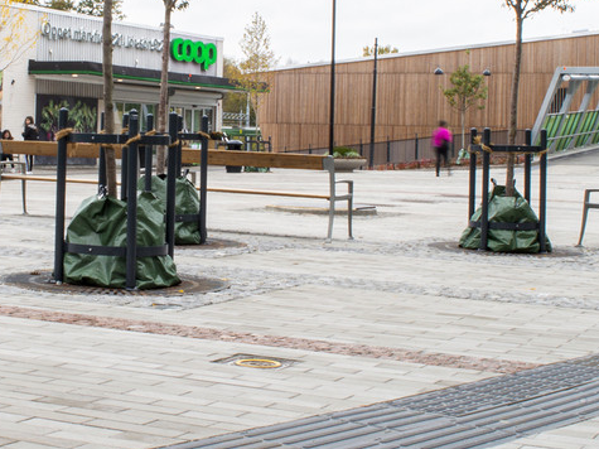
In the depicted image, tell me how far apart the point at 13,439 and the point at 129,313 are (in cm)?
343

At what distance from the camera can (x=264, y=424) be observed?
510 centimetres

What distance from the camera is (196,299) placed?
8.73 metres

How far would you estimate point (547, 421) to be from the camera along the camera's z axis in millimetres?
5442

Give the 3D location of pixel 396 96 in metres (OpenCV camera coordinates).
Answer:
(5.02, -6.74, 67.13)

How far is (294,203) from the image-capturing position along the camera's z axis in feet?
68.7

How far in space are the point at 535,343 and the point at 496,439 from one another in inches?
100

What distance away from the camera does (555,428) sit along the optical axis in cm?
533

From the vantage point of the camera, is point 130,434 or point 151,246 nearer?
point 130,434

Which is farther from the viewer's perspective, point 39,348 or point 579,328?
point 579,328

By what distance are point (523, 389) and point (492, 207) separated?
7255 millimetres

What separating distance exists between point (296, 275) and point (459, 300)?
1.61m

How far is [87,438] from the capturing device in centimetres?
468

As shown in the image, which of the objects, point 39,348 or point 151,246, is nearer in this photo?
point 39,348

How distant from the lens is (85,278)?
9.07 m

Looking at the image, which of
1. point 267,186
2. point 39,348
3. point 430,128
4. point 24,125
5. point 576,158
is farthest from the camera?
point 430,128

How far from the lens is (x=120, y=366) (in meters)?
6.21

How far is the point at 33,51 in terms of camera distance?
39484 mm

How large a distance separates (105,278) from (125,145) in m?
0.97

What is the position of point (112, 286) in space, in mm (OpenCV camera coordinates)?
(-1343, 450, 8972)

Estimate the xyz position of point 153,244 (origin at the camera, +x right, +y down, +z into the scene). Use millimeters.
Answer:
(-1067, 142, 9112)

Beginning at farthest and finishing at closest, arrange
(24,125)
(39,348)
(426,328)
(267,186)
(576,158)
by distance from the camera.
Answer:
(576,158) → (24,125) → (267,186) → (426,328) → (39,348)

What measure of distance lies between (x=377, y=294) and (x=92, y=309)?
2341 millimetres
